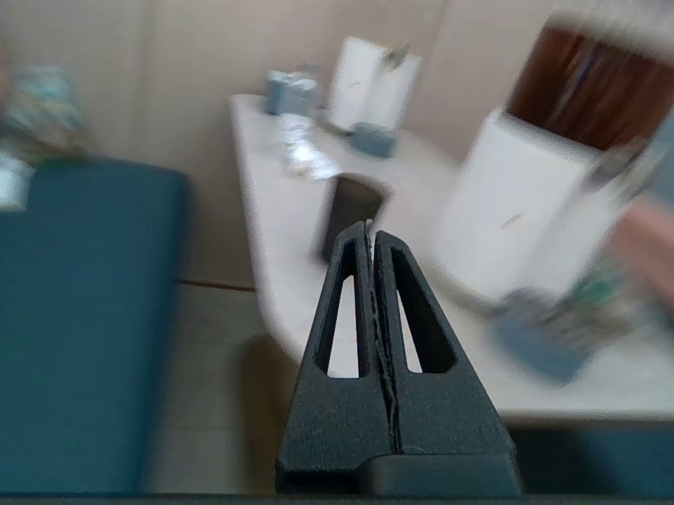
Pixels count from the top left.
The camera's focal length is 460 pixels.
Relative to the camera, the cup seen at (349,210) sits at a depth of 564 millimeters.
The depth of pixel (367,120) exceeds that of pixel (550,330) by 666 millimeters.
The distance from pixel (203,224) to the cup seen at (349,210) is 1143 millimeters.
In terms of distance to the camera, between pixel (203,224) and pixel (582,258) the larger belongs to pixel (203,224).
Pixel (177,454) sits 1065 millimeters from the camera.
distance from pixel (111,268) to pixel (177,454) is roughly 482 millimeters
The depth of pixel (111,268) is 895 millimeters.
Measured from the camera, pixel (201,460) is 1071 millimeters away.
